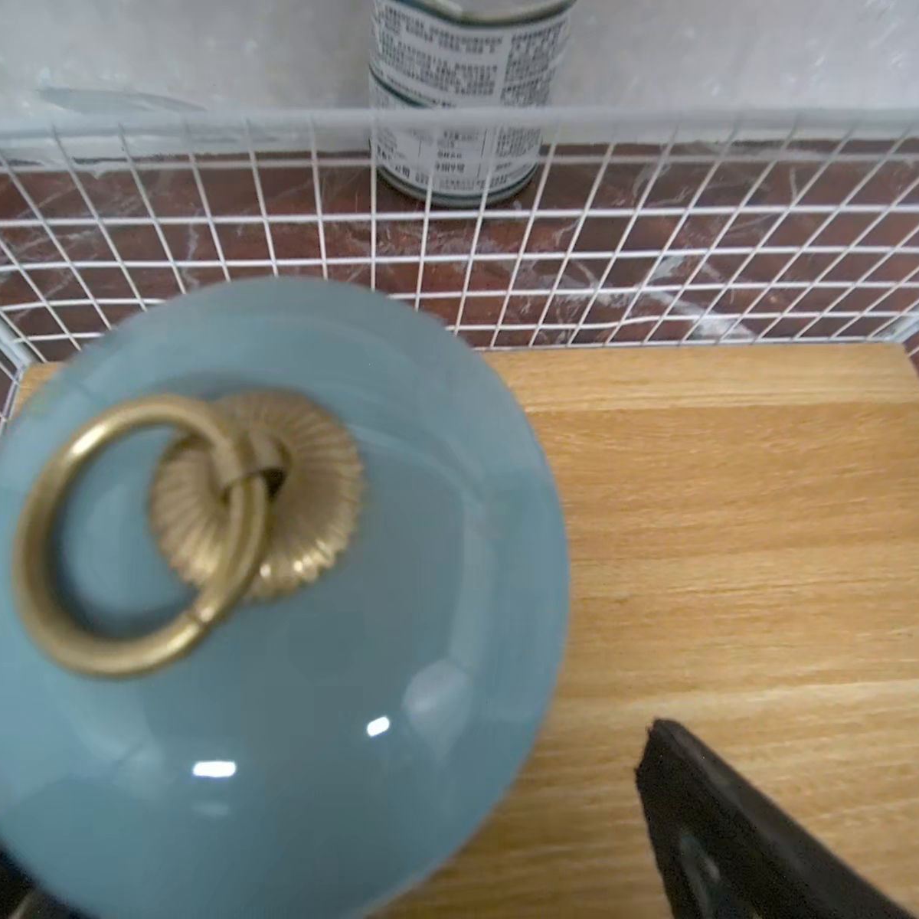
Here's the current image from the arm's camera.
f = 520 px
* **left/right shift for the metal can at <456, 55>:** Right 2.3 centimeters.
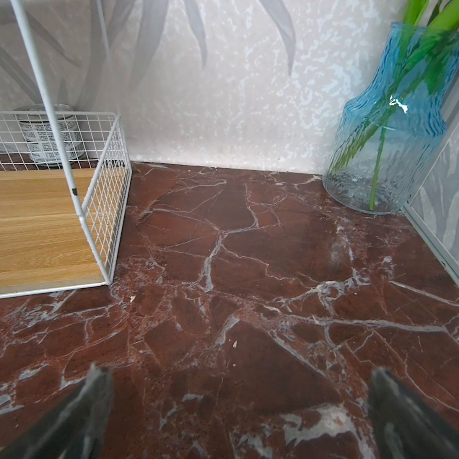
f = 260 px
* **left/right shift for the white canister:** Left 27.5 centimeters.
